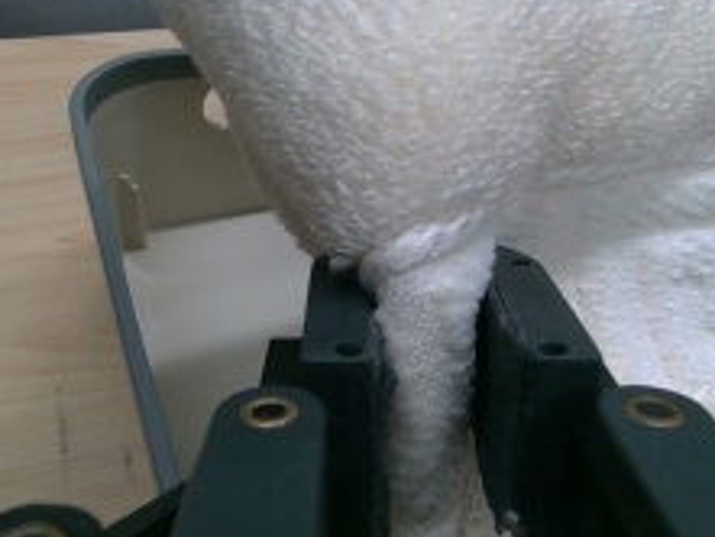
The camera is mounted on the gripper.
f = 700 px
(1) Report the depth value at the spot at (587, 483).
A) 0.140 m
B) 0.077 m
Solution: B
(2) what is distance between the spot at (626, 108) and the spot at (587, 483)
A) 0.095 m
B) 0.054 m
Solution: B
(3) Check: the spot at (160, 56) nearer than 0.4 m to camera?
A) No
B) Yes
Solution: B
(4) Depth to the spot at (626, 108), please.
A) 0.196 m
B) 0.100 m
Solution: B
